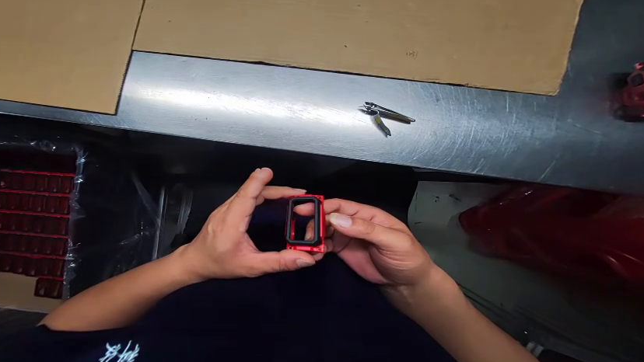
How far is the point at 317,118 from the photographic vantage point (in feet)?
0.939

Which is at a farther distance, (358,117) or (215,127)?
(358,117)

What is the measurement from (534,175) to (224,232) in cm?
34.6

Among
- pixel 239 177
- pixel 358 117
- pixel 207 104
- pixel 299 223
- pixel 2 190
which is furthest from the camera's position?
pixel 239 177

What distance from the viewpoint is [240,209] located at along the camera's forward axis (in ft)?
0.644

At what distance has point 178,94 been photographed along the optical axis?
25.0cm

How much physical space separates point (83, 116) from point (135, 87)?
8.1 centimetres

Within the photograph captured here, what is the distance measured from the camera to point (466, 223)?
1.222 metres

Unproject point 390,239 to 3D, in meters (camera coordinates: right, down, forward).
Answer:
(0.049, 0.059, 0.212)

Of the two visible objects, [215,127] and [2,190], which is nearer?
[215,127]

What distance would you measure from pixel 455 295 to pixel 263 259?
0.579 feet

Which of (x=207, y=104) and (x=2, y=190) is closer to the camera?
(x=207, y=104)

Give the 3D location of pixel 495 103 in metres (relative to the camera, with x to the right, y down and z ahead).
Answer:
(0.184, -0.115, 0.327)

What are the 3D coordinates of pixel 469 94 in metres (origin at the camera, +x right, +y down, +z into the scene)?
(0.157, -0.128, 0.320)

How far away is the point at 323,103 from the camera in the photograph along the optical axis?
0.937 ft

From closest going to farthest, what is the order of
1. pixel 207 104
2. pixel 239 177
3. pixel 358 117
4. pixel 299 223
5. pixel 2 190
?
pixel 299 223, pixel 207 104, pixel 358 117, pixel 2 190, pixel 239 177

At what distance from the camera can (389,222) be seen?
246 millimetres

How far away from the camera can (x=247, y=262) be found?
199 millimetres

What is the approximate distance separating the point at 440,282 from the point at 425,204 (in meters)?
1.015

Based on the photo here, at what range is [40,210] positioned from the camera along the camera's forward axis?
0.443 meters

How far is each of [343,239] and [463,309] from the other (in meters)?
0.123

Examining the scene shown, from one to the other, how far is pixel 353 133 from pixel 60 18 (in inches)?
15.32

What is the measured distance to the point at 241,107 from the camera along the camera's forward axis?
0.876 ft
